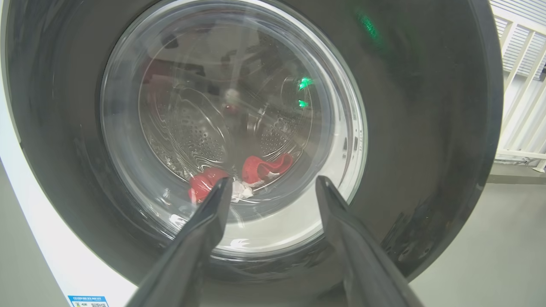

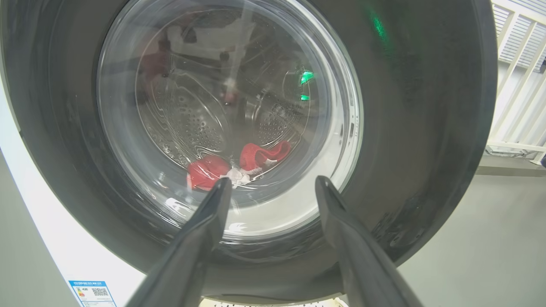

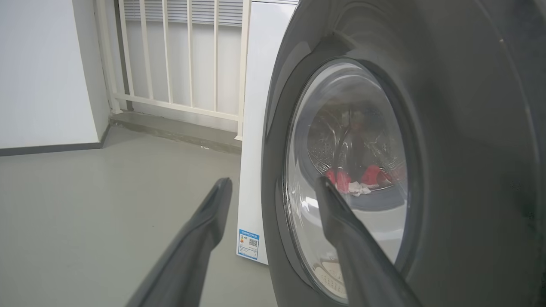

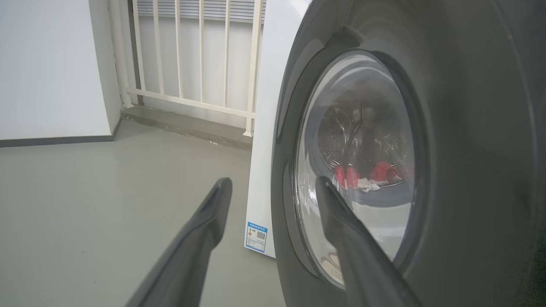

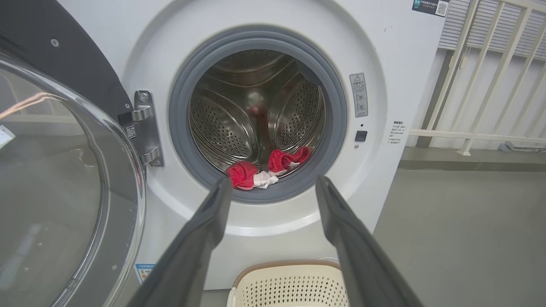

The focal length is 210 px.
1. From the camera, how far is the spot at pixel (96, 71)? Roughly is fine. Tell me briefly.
The camera is 24 centimeters from the spot at pixel (96, 71).
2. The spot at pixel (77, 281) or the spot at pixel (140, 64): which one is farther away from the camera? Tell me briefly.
The spot at pixel (140, 64) is farther.
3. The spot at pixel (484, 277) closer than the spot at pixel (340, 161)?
Nope
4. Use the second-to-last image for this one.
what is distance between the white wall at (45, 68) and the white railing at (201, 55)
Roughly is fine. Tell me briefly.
Around 87 centimeters.
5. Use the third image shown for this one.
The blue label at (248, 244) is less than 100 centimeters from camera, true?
Yep
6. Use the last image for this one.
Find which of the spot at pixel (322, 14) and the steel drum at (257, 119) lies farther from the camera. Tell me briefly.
Farther: the steel drum at (257, 119)
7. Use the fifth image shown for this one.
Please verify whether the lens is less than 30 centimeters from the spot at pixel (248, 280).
Nope
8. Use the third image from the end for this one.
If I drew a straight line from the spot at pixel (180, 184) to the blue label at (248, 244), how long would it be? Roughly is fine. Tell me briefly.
Best guess: 52 centimeters.
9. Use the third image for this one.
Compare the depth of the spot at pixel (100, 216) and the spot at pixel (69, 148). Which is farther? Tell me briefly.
The more distant is the spot at pixel (69, 148).
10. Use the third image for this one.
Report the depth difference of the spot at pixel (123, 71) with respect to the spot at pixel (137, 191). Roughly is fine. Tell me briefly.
About 41 centimeters further away.
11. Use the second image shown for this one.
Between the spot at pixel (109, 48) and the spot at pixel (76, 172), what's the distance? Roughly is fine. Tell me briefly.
~16 centimeters
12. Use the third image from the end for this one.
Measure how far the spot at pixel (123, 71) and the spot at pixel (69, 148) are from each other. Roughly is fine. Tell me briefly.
roughly 58 centimeters
